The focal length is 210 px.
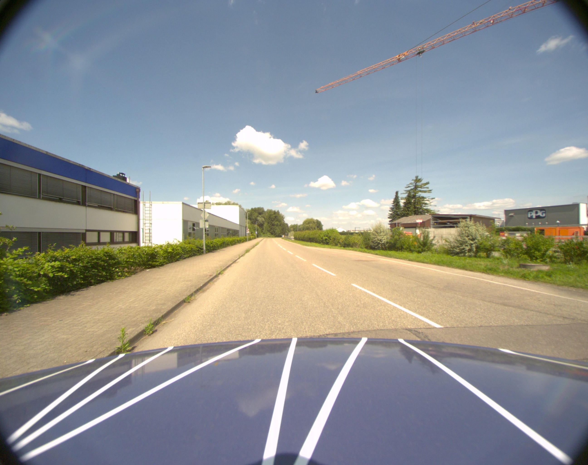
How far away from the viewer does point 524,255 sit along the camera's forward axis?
445 inches

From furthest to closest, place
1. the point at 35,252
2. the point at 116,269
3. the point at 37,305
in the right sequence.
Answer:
the point at 35,252 > the point at 116,269 > the point at 37,305

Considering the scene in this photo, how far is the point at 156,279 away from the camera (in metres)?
7.40

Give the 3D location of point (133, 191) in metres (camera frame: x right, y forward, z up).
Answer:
(-13.44, 17.12, 3.55)

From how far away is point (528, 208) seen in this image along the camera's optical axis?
6919 centimetres

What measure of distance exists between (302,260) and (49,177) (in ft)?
46.4

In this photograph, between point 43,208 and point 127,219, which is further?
point 127,219

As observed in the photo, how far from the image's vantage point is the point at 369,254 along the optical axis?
1811 centimetres

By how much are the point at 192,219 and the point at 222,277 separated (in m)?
14.5

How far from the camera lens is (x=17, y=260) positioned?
429 cm

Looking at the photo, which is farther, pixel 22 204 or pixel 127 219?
pixel 127 219

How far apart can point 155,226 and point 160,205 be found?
1.85m

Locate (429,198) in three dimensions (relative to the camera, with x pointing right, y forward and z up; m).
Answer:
(38.39, 59.20, 10.31)

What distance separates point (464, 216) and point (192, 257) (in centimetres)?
3972

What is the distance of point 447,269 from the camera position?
10.2 meters

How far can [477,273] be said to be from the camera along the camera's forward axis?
29.0 ft

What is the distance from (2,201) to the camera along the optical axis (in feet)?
28.7

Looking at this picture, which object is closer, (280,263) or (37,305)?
(37,305)

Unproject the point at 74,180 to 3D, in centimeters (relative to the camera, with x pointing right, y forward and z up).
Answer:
(-1279, 1194, 315)

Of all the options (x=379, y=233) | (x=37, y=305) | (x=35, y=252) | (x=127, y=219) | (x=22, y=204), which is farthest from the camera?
(x=379, y=233)

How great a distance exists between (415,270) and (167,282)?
33.9 ft

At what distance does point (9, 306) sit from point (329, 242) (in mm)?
27568

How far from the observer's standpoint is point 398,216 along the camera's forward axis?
6036 cm
